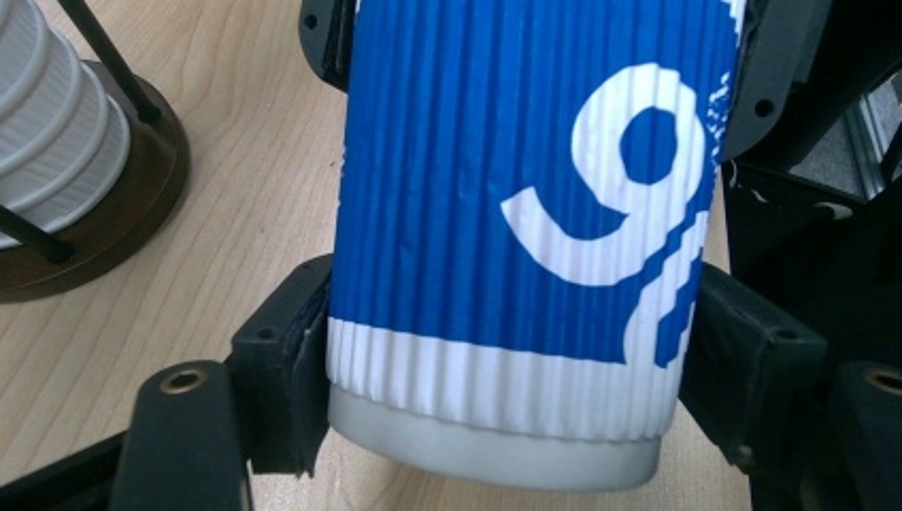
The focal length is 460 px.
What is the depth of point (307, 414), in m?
0.072
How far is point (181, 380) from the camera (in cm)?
6.5
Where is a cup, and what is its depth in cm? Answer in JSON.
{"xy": [537, 109], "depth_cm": 5.6}
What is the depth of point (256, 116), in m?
0.205
